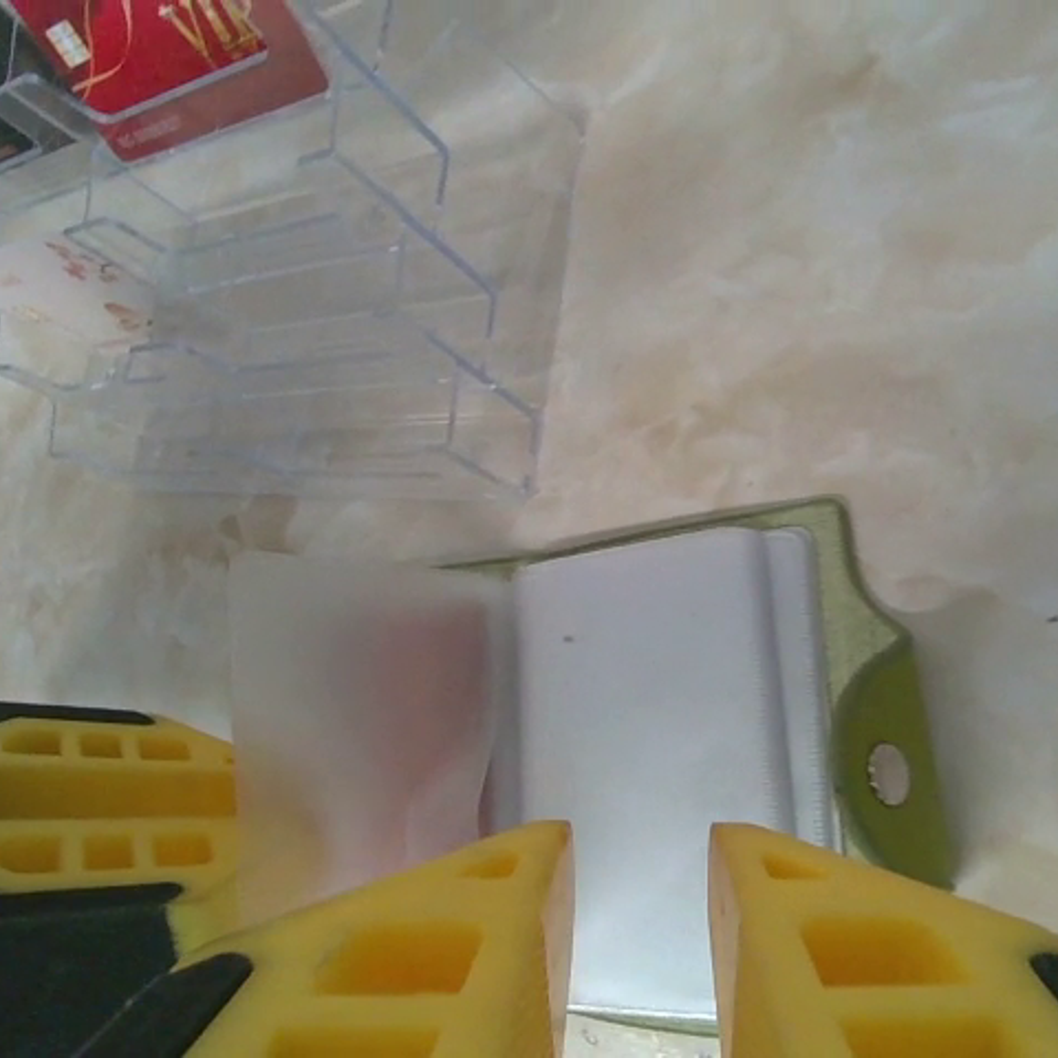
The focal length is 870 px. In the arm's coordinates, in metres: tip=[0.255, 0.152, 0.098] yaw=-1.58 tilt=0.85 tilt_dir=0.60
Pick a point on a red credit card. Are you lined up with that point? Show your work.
Red credit card: at (175, 71)
Spot straight below the gripper: (850, 812)
Error right in the picture ~ -0.128 m
Error up in the picture ~ 0.161 m
Picture right, in the arm's axes = (cos(yaw), sin(yaw)) = (cos(-1.58), sin(-1.58)) = (-0.009, -1.000)
Picture up, in the arm's axes = (-sin(yaw), cos(yaw)) = (1.000, -0.009)
Move = error right * picture right + error up * picture up = -0.128 * (-0.009, -1.000) + 0.161 * (1.000, -0.009) = (0.162, 0.127) m
New position = tip + move = (0.255, 0.152) + (0.162, 0.127) = (0.417, 0.279) m
Distance to move = sqrt(0.162**2 + 0.127**2) = 0.206 m
Lined up (within 0.02 m)? 0.206 >= 0.02, so no
